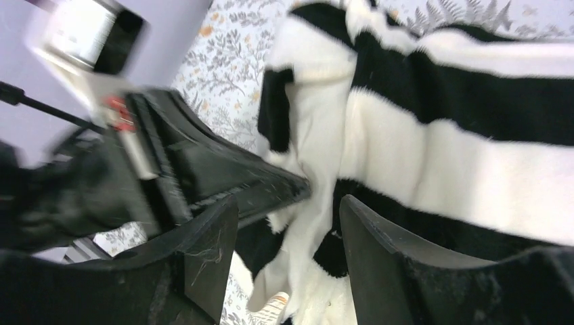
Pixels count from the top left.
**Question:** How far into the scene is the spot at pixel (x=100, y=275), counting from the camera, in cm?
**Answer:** 4.5 centimeters.

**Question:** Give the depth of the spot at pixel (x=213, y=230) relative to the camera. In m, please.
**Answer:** 0.105 meters.

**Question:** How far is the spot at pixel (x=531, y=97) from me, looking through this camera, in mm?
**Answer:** 212 millimeters.

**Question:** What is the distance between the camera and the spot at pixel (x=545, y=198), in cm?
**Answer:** 19.2 centimeters.

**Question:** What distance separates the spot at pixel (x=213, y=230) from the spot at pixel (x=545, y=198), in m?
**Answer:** 0.215 meters.

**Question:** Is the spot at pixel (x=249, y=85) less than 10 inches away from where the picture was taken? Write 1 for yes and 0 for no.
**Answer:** 0

